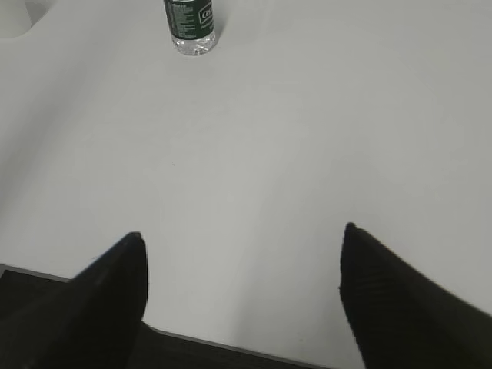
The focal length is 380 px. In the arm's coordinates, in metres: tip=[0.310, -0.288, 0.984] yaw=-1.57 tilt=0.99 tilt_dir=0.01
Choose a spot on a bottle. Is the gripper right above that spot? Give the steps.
Bottle: at (190, 17)
Where the gripper would land: (243, 349)
Offset right in the image ≈ -0.060 m
Offset up in the image ≈ 0.365 m
Image right, in the arm's axes = (cos(yaw), sin(yaw)) = (cos(-1.57), sin(-1.57)) = (0.001, -1.000)
Image up, in the arm's axes = (-sin(yaw), cos(yaw)) = (1.000, 0.001)
Move = offset right · image right + offset up · image up = -0.060 · (0.001, -1.000) + 0.365 · (1.000, 0.001) = (0.365, 0.060) m
New position = tip + move = (0.310, -0.288) + (0.365, 0.060) = (0.675, -0.228) m
Length of the move = √(0.365² + 0.060²) = 0.370 m
Lined up (within 0.02 m)? 0.370 ≥ 0.02, so no
